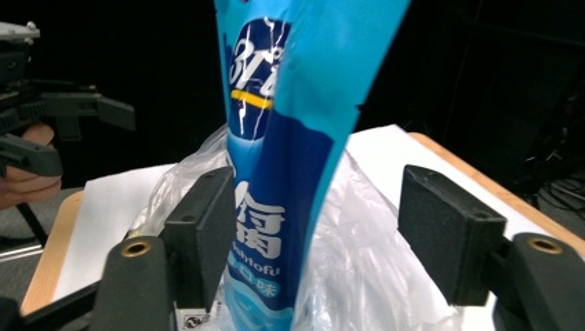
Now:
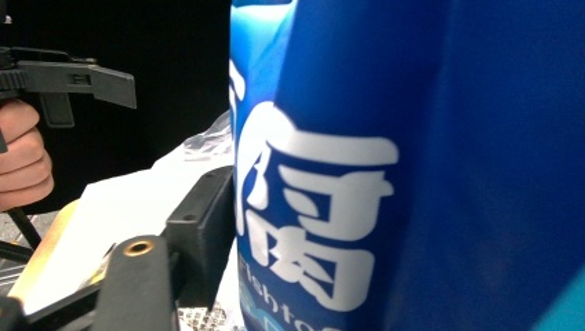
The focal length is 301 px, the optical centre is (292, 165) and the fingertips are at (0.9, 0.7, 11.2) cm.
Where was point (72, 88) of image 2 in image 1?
[81, 113]
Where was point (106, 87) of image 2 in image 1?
[111, 114]
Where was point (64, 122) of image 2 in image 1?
[73, 136]
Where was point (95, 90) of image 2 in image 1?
[101, 114]
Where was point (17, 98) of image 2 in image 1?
[38, 121]
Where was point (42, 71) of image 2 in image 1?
[59, 101]
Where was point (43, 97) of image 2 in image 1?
[58, 119]
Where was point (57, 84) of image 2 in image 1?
[70, 110]
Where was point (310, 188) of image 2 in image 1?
[259, 217]
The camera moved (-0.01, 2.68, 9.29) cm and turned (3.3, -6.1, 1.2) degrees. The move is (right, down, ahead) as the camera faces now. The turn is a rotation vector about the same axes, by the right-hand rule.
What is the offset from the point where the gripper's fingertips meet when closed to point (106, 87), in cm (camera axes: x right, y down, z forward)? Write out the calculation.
In image 1: (111, 114)
Lens distortion: small
Corrected for the turn = (111, 114) rotated by (-3.3, 6.1, -1.2) degrees = (153, 137)
Shift in y = 137 - 87 = 50 px
Pixels from centre = 137 - 165 = -28 px
Depth = (focal length * move down - pixels from centre * move ahead) / shift = (301 * 2.68 - (-28) * 9.29) / 50 = (806.68 - (-260.12)) / 50 = 1066.8 / 50 = 21.3 cm
Right of the camera = (x - centre x) * depth / focal length = (106 - 292) * 21.3 / 301 = -13.2 cm
Down from the camera = (y - centre y) * depth / focal length = (87 - 165) * 21.3 / 301 = -5.5 cm
From the fingertips = (right, down, depth) - fingertips = (-13.2, -5.5, 21.3) - (0.9, 0.7, 11.2) = (-14.1, -6.2, 10.1) cm
Would the fingertips close on that exact spot? no
